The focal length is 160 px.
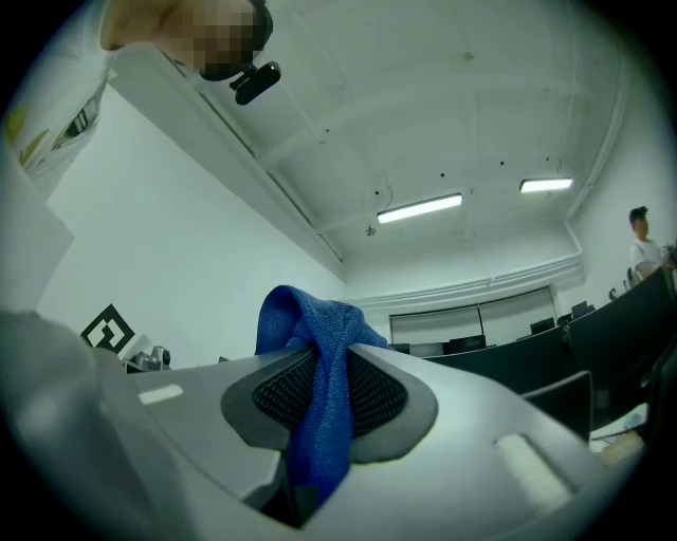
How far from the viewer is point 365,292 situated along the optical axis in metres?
3.231

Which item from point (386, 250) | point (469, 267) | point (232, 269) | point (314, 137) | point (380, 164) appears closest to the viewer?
point (232, 269)

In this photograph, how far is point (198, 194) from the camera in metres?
1.042

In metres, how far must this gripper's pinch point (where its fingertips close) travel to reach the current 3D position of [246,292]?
1.484

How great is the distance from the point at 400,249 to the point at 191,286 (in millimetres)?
3335

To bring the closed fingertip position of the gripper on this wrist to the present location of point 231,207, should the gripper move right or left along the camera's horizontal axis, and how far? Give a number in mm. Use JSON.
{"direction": "left", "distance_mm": 1045}

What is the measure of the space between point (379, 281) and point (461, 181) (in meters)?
2.325

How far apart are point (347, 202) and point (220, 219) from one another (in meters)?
2.007

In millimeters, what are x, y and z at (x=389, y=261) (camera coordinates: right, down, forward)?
(1091, -56, 3238)

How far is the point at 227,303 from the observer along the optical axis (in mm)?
1131

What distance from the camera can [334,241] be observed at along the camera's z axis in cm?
353.8

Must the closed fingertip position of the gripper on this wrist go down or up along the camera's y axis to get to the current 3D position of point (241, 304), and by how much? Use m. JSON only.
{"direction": "down", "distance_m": 0.301}

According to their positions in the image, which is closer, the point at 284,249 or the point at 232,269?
the point at 232,269

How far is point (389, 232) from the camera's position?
3082 millimetres

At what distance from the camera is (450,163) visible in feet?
5.888

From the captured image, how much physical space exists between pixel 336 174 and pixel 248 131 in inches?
55.34

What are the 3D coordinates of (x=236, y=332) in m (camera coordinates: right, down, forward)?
(-0.823, 0.557, 1.121)

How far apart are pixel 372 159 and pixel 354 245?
190.4cm

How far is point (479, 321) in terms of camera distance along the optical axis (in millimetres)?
2169

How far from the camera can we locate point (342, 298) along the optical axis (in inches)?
125.29

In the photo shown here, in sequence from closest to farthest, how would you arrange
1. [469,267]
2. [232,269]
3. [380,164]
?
[232,269] < [380,164] < [469,267]

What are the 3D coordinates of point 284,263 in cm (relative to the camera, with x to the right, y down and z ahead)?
(-65.6, -0.7, 190.8)

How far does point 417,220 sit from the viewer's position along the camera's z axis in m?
2.718

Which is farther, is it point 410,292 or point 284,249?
point 410,292

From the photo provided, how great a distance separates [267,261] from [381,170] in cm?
199.7

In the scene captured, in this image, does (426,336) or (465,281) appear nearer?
(465,281)

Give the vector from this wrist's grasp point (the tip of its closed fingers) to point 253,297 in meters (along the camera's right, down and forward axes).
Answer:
(-0.779, 0.259, 1.274)
